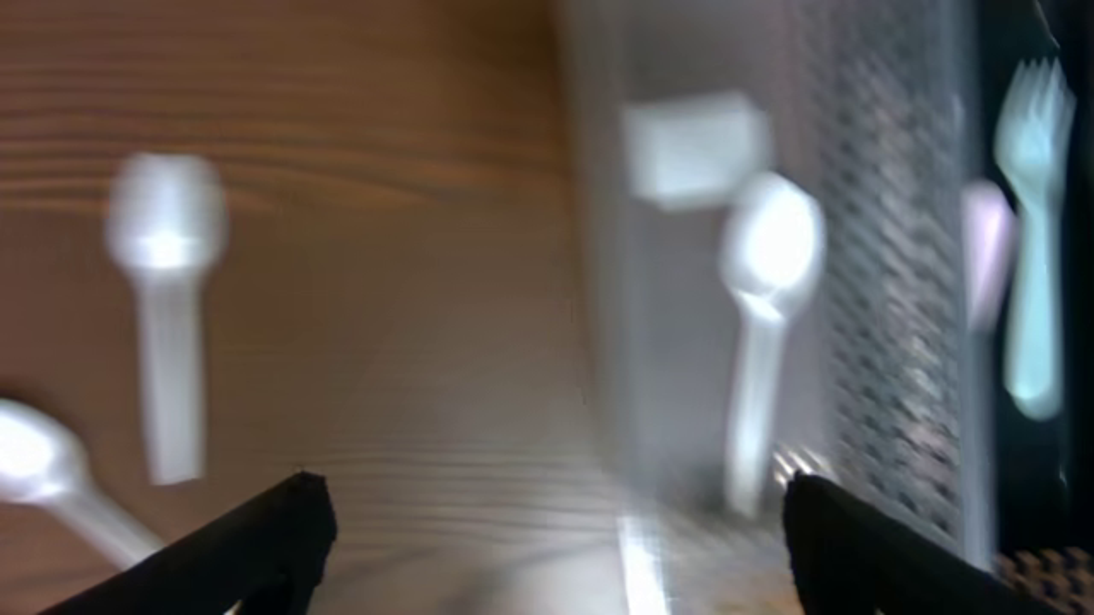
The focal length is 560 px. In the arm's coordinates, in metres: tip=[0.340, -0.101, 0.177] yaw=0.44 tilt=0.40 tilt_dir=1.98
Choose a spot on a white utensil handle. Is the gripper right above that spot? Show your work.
White utensil handle: pixel (749, 421)
Going straight down, the gripper lands at: (544, 354)
Offset right in the image ≈ 0.107 m
Offset up in the image ≈ -0.034 m
Image right, in the arm's axes = (cos(yaw), sin(yaw)) = (cos(0.44), sin(0.44)) = (0.905, 0.426)
Image up, in the arm's axes = (-sin(yaw), cos(yaw)) = (-0.426, 0.905)
Move = offset right * image right + offset up * image up = 0.107 * (0.905, 0.426) + (-0.034) * (-0.426, 0.905) = (0.111, 0.015) m
Target = tip + move = (0.340, -0.101) + (0.111, 0.015) = (0.451, -0.086) m
Length of the move = sqrt(0.111^2 + 0.015^2) = 0.112 m
Lined up (within 0.02 m)? 0.112 >= 0.02, so no
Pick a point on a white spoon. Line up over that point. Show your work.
White spoon: pixel (168, 214)
Going straight down, the gripper lands at: (544, 354)
Offset right in the image ≈ -0.190 m
Offset up in the image ≈ 0.070 m
Image right, in the arm's axes = (cos(yaw), sin(yaw)) = (cos(0.44), sin(0.44)) = (0.905, 0.426)
Image up, in the arm's axes = (-sin(yaw), cos(yaw)) = (-0.426, 0.905)
Move = offset right * image right + offset up * image up = -0.190 * (0.905, 0.426) + 0.070 * (-0.426, 0.905) = (-0.202, -0.018) m
Target = tip + move = (0.340, -0.101) + (-0.202, -0.018) = (0.138, -0.119) m
Length of the move = sqrt((-0.202)^2 + (-0.018)^2) = 0.203 m
Already lined up (within 0.02 m)? 0.203 >= 0.02, so no
